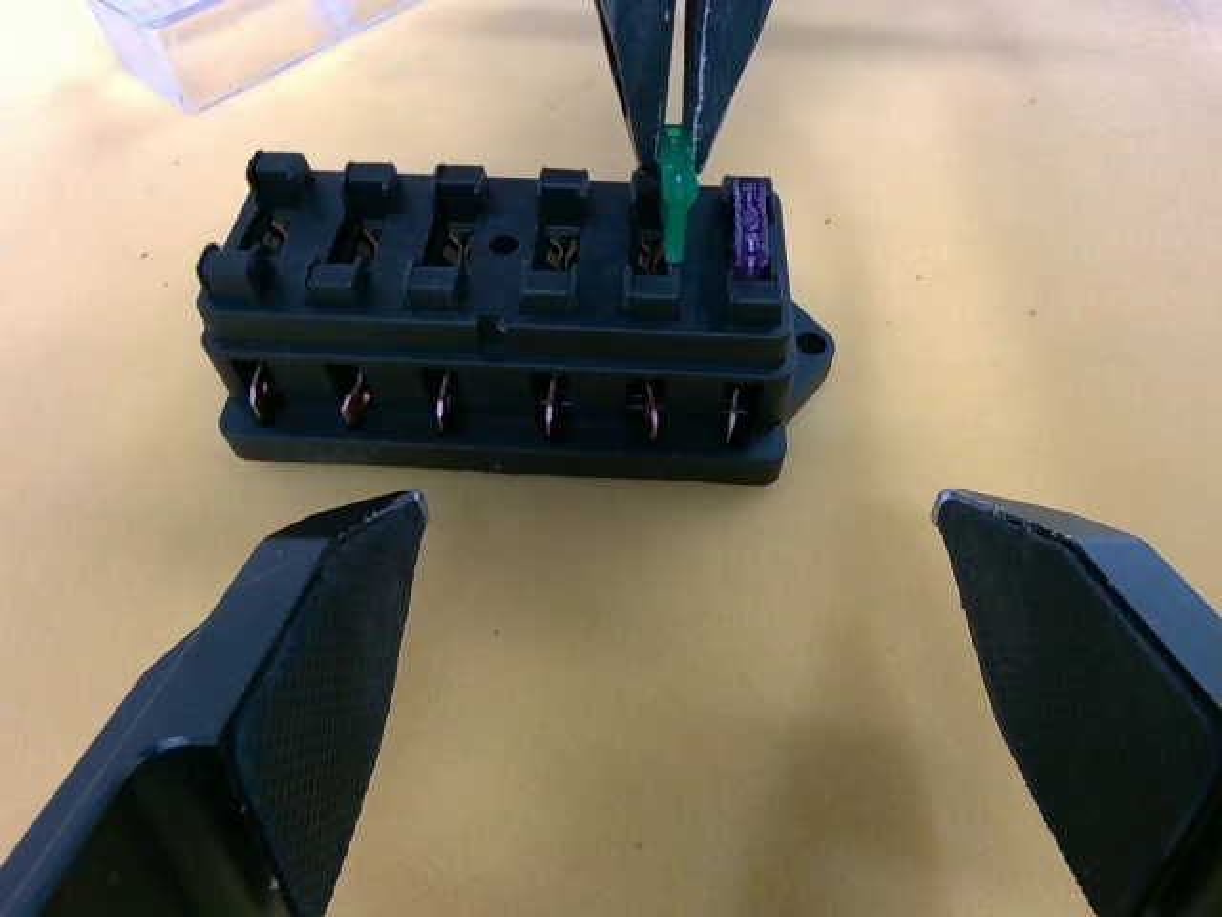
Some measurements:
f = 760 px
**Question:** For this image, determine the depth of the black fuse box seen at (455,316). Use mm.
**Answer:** The depth is 111 mm.

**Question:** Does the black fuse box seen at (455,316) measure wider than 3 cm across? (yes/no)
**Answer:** Yes.

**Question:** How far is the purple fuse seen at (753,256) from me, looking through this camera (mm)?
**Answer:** The depth is 109 mm.

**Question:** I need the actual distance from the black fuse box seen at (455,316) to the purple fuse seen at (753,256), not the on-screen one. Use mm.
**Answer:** About 44 mm apart.

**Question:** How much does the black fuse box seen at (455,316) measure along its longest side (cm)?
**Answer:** Maybe 10.1 cm.

